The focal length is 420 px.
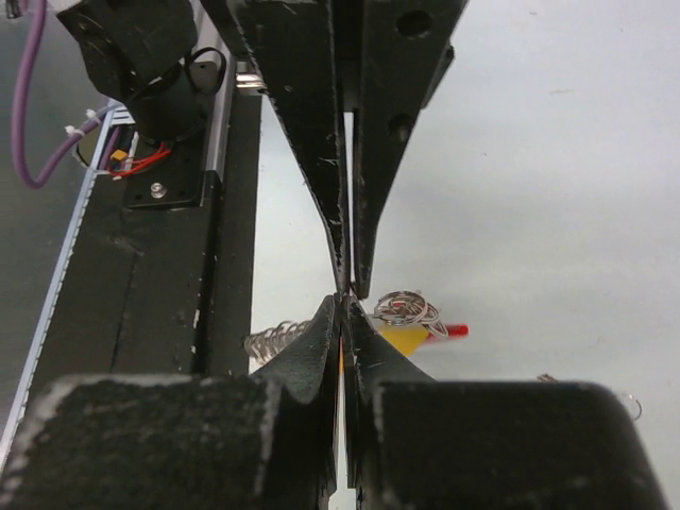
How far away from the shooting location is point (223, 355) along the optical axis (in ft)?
1.042

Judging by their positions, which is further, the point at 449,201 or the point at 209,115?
the point at 209,115

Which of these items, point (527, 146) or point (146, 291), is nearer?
point (146, 291)

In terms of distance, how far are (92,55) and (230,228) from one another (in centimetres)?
16.8

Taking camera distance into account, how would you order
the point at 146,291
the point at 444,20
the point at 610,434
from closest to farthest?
1. the point at 610,434
2. the point at 444,20
3. the point at 146,291

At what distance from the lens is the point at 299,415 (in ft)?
0.141

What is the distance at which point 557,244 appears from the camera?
13.32 inches

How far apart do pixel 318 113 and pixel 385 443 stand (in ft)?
0.338

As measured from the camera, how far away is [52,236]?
372 mm

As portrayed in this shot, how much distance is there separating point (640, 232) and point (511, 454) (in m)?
0.387

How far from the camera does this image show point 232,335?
1.064 ft

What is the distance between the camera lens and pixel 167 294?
334 millimetres

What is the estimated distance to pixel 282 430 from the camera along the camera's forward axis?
0.039 m

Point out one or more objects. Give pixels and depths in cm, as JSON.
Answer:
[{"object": "yellow-headed key", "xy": [408, 337], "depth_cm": 19.4}]

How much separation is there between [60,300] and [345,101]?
326mm

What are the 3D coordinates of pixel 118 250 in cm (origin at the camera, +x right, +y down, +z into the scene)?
(-19.5, -0.6, 35.6)

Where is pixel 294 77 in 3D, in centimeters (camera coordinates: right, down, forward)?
(-1.3, -4.7, 10.8)

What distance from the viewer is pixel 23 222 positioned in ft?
1.253
